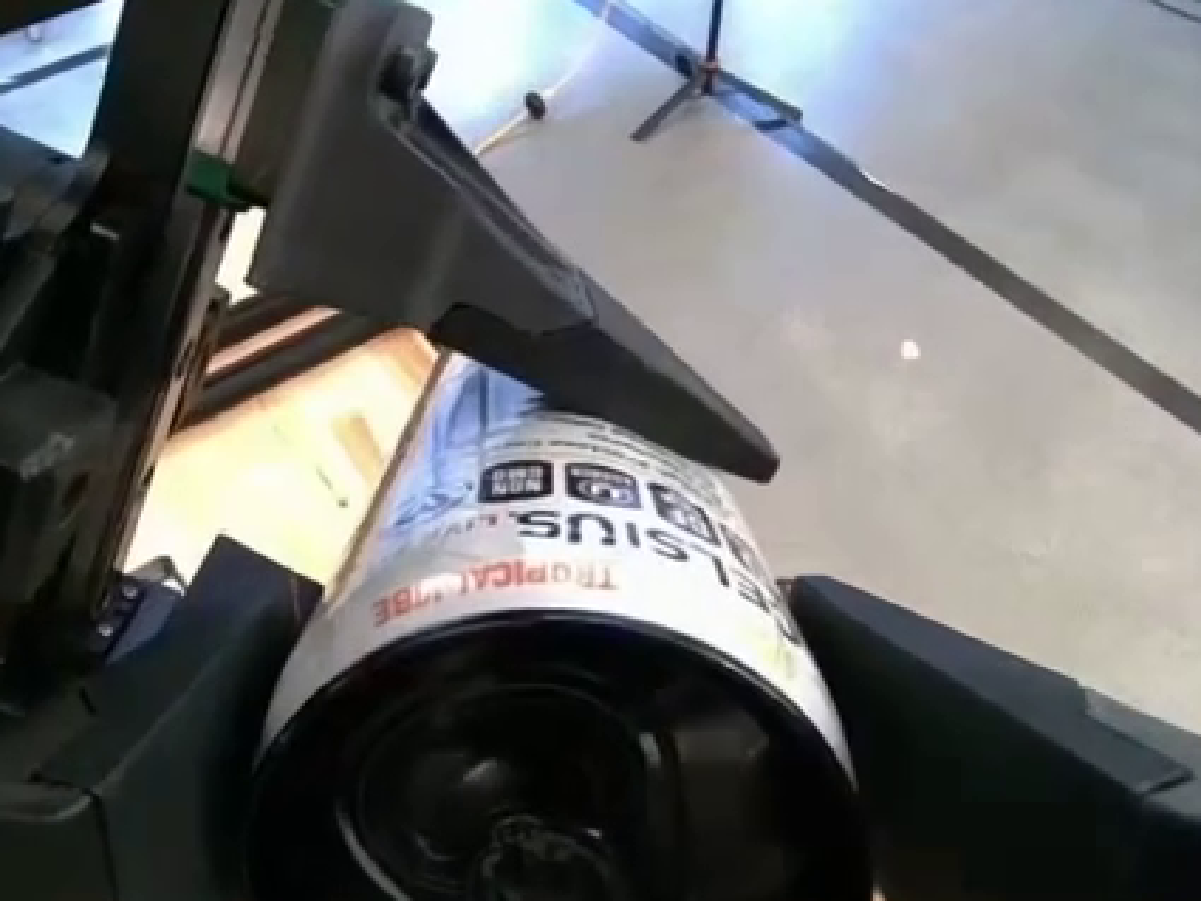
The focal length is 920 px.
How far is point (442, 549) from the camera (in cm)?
8.5
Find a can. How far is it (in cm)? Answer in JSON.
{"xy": [546, 580], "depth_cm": 7.8}
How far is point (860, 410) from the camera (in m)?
1.646
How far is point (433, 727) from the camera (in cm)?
7.7
